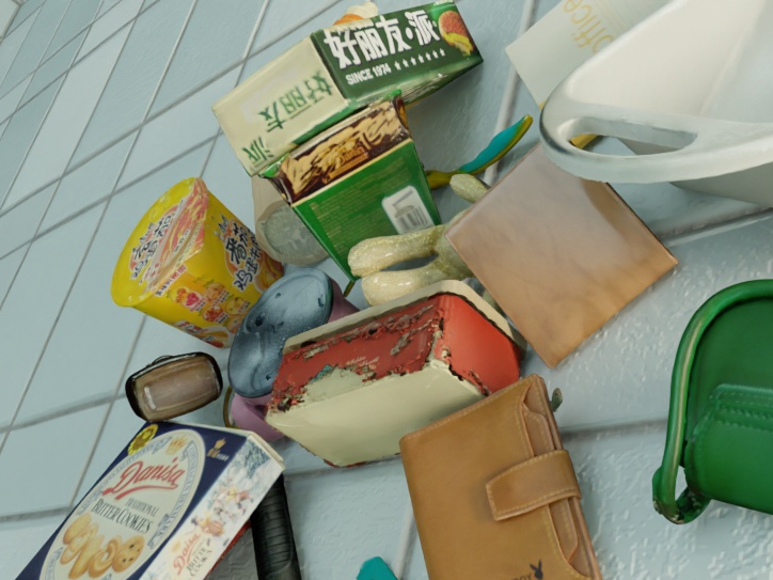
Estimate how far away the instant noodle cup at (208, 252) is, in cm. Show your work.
Endpoints: (205, 183), (114, 302)
True size: about 14.0 cm
Size in the image = sqrt((205 - 114)^2 + (302 - 183)^2) = 150 px
Focal length: about 980 px
Depth = focal length * true size / size in the image = 980 * 14.0 / 150 = 91.5 cm
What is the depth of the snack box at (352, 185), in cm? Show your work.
Endpoints: (266, 182), (404, 108)
True size: about 11.7 cm
Size in the image = sqrt((404 - 266)^2 + (182 - 108)^2) = 157 px
Depth = focal length * true size / size in the image = 980 * 11.7 / 157 = 73.0 cm
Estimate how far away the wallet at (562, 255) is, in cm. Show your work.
Endpoints: (501, 178), (615, 316)
True size: about 11.1 cm
Size in the image = sqrt((615 - 501)^2 + (316 - 178)^2) = 179 px
Depth = focal length * true size / size in the image = 980 * 11.1 / 179 = 60.8 cm
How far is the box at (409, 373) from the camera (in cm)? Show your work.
Endpoints: (268, 424), (515, 333)
True size: about 17.4 cm
Size in the image = sqrt((515 - 268)^2 + (424 - 333)^2) = 263 px
Depth = focal length * true size / size in the image = 980 * 17.4 / 263 = 64.8 cm
